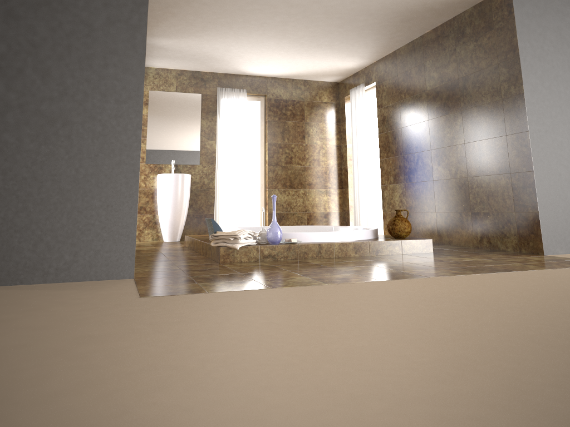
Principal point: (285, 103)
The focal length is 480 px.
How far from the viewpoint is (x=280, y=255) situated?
397cm

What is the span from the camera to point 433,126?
18.5 ft

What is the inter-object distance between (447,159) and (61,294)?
164 inches

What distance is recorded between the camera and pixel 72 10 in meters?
3.22

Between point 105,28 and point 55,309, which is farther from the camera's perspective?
point 105,28

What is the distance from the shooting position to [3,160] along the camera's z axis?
2.91 metres

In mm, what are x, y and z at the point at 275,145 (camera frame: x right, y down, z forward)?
(-144, 666, 7547)

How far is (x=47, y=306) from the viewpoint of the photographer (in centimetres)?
216

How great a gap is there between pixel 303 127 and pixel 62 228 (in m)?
5.12

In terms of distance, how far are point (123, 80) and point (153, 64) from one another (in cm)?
391

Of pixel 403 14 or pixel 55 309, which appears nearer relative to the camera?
pixel 55 309

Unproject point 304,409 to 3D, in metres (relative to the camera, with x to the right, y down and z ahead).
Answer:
(0.04, 0.65, 1.02)

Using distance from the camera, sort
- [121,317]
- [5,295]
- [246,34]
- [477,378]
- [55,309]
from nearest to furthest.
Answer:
[477,378] → [121,317] → [55,309] → [5,295] → [246,34]

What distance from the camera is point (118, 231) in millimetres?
3037

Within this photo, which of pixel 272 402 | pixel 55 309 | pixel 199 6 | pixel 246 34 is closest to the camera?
pixel 272 402

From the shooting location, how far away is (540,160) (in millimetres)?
4300

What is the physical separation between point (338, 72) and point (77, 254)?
5.27 meters

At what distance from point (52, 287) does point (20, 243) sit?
362 mm

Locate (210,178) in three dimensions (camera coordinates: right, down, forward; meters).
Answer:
(-1.10, 1.11, 7.10)

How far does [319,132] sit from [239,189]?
1632 mm

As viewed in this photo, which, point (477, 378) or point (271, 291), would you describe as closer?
point (477, 378)

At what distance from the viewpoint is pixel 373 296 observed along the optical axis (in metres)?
2.32

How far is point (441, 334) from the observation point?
160 cm
